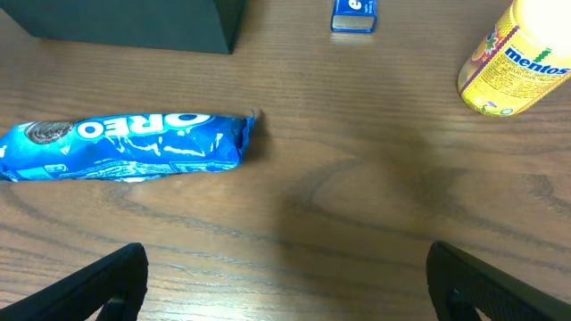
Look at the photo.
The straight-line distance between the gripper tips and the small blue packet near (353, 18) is 0.230 metres.
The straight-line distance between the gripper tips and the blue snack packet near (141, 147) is 0.132 metres.
